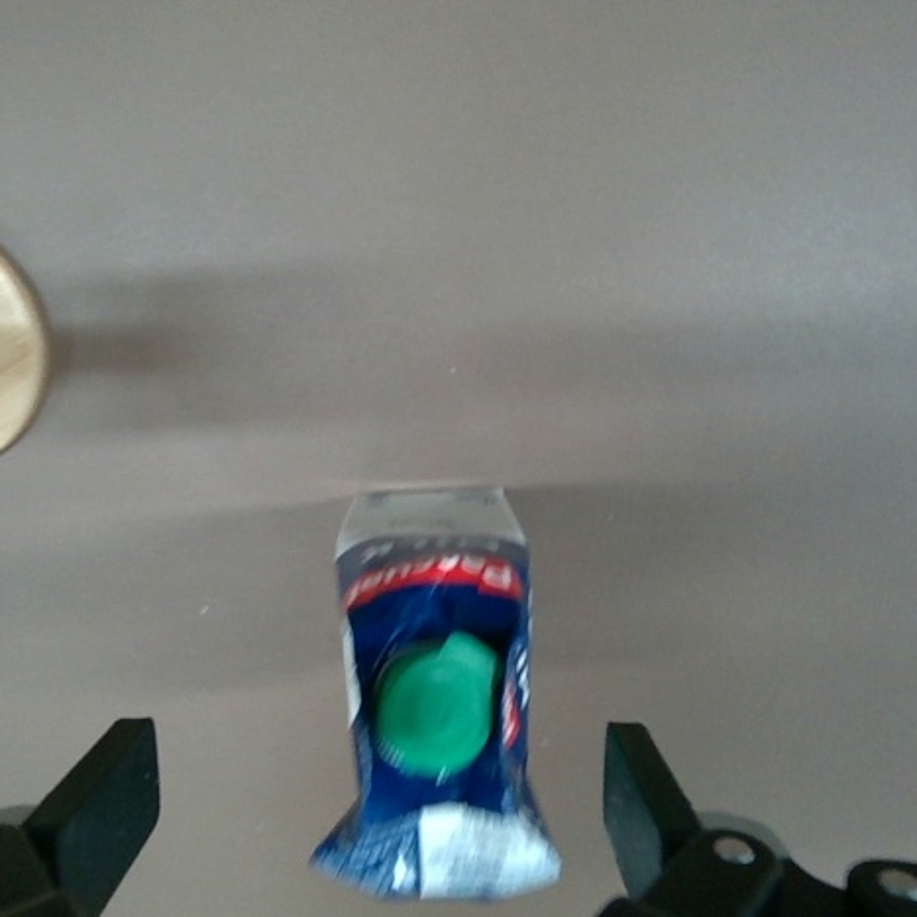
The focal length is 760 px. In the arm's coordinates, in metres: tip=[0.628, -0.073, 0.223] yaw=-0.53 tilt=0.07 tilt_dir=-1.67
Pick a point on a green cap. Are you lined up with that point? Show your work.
Green cap: at (432, 698)
Where the gripper would land: (384, 704)
Offset right in the picture ≈ 0.012 m
Offset up in the picture ≈ 0.001 m
Picture right, in the arm's axes = (cos(yaw), sin(yaw)) = (cos(-0.53), sin(-0.53)) = (0.863, -0.506)
Picture up, in the arm's axes = (-sin(yaw), cos(yaw)) = (0.506, 0.863)
Move = offset right × picture right + offset up × picture up = 0.012 × (0.863, -0.506) + 0.001 × (0.506, 0.863) = (0.011, -0.005) m
Target = tip + move = (0.628, -0.073) + (0.011, -0.005) = (0.639, -0.078) m
Distance to move = √(0.011² + (-0.005)²) = 0.012 m
Lined up (within 0.02 m)? 0.012 < 0.02, so yes
